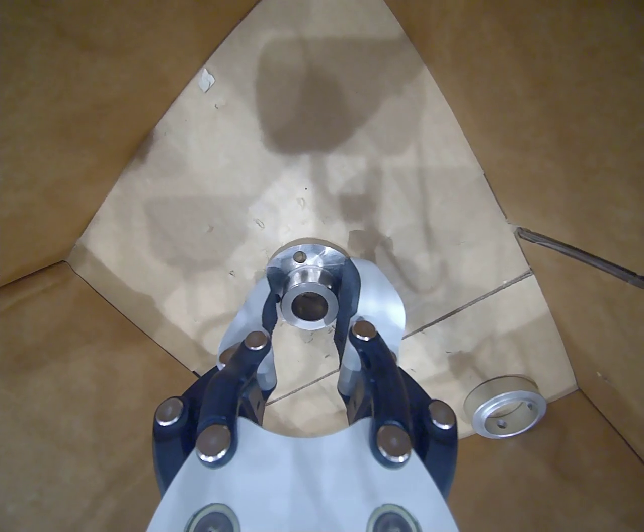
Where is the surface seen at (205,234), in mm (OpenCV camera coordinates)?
(-65, -17, 138)

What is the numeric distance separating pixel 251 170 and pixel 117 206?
0.08 meters

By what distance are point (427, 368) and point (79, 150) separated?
0.22 meters

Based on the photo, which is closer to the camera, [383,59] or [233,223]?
[383,59]

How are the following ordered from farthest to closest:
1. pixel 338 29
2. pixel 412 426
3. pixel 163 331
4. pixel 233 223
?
pixel 163 331
pixel 233 223
pixel 338 29
pixel 412 426

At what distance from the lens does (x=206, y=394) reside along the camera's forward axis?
6.9cm

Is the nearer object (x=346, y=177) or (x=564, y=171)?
(x=564, y=171)

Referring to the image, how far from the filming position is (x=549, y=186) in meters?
0.08

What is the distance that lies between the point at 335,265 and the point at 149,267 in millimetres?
116

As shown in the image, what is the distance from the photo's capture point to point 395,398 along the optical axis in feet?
0.22

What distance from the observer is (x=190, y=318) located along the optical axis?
163mm

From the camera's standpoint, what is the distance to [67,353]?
128 mm

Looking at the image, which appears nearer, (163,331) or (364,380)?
(364,380)

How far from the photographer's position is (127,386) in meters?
0.14

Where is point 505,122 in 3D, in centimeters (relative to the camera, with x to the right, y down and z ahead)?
(6.4, -4.9, 7.9)

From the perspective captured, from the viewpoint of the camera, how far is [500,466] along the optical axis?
16.3cm

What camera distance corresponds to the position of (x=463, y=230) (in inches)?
5.01

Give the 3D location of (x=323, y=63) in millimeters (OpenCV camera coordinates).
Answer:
(2, -87, 101)

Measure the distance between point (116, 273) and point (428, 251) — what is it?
0.19m

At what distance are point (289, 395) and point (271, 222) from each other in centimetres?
13.3

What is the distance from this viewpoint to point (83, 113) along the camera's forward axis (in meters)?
0.07

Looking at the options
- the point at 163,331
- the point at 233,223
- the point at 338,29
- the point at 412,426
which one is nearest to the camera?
the point at 412,426

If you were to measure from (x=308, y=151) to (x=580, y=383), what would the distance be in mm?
233
